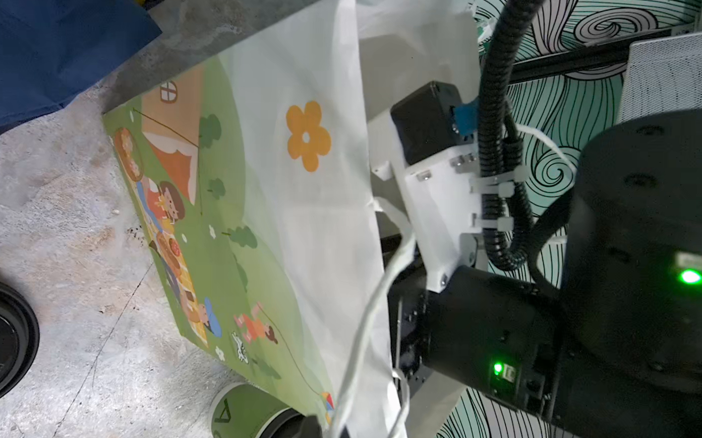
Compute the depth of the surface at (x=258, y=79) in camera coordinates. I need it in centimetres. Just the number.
13.6

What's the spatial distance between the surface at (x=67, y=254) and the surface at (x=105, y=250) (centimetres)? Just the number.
2.7

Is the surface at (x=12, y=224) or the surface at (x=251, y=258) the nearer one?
surface at (x=251, y=258)

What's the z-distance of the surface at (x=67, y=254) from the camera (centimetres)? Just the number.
25.8

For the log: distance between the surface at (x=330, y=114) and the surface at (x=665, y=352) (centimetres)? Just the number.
12.2

